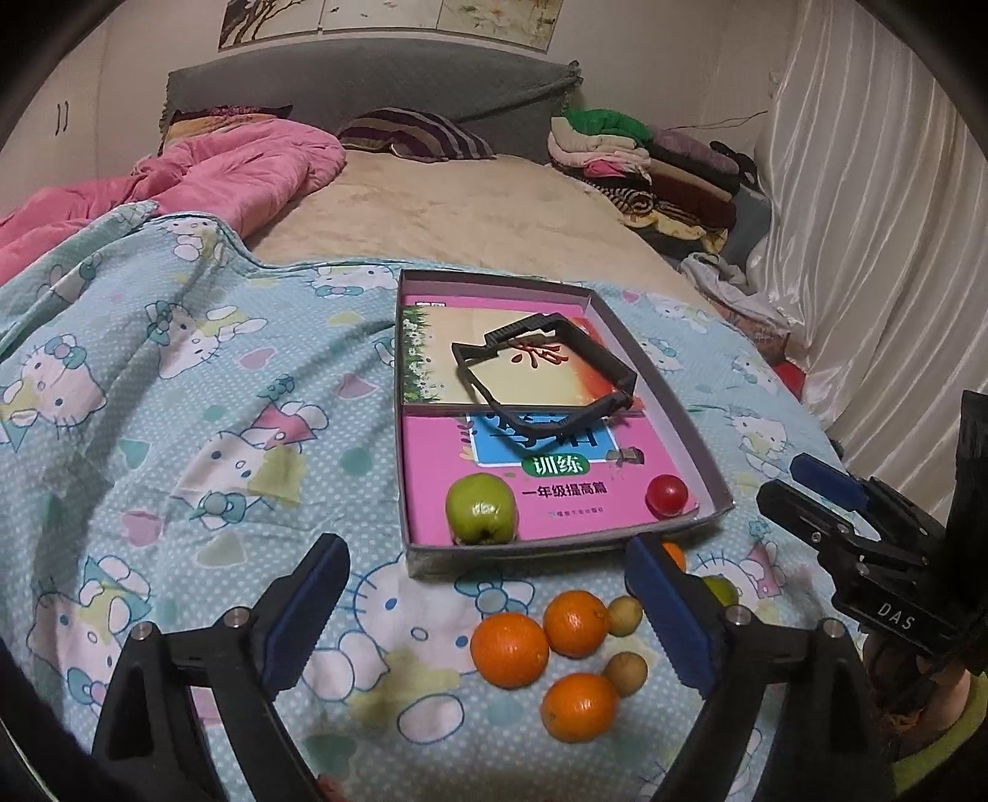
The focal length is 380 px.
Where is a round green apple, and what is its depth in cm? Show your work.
Position in the image: (480, 509)
Edges: (445, 510), (517, 508)
Apparent span = √((517 − 445)² + (510 − 508)²) = 72 px
True span ≈ 3.5 cm
Depth = focal length × true span / apparent span = 380 × 3.5 / 72 = 18.5 cm
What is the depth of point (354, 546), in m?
0.194
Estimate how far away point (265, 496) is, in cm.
19.2
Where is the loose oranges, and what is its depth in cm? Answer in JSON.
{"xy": [509, 649], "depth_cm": 15.6}
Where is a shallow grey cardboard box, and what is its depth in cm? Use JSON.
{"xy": [685, 431], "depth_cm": 28.4}
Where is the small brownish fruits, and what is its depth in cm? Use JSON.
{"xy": [623, 674], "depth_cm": 16.0}
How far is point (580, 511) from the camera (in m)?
0.238
